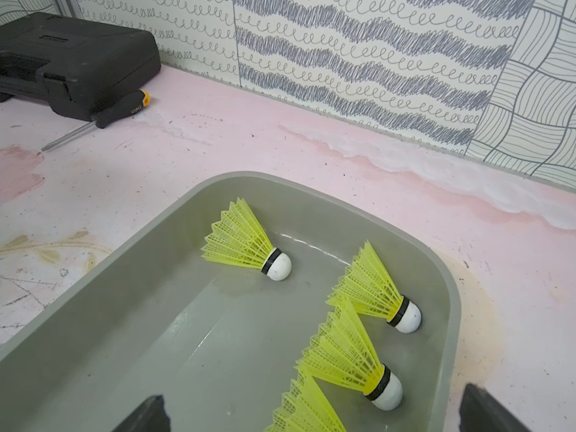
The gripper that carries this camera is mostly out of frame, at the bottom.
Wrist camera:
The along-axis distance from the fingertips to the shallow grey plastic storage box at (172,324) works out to 0.156 m.
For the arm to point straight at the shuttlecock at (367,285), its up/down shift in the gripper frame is 0.077 m down.
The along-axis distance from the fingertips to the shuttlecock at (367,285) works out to 0.161 m.
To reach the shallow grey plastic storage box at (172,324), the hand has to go left.
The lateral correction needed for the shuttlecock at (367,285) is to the right.
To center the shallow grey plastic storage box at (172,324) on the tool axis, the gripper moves 0.125 m left and 0.113 m down.
